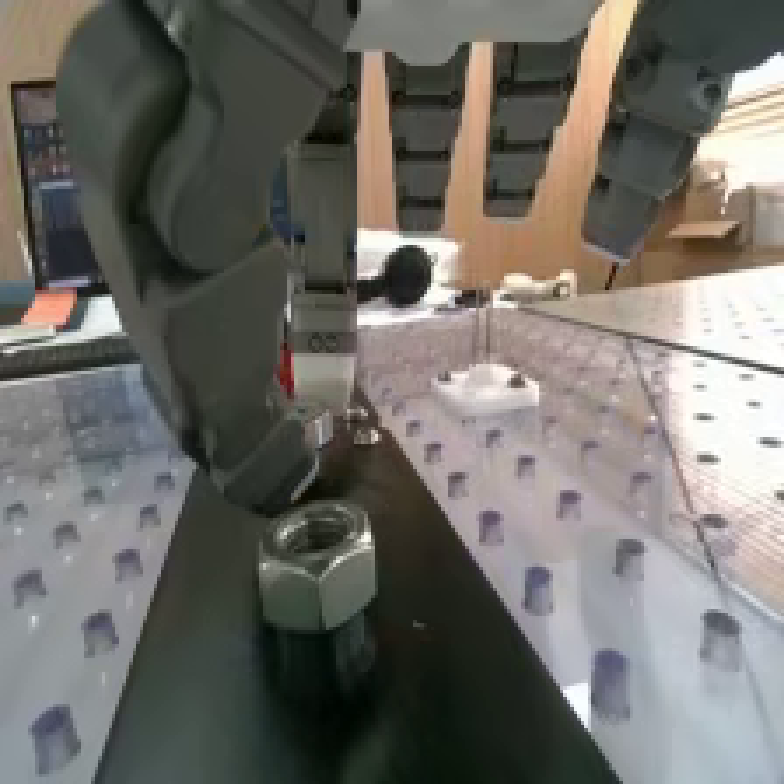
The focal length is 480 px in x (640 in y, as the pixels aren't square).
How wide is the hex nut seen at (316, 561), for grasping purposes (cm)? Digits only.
1.8
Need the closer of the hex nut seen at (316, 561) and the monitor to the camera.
hex nut
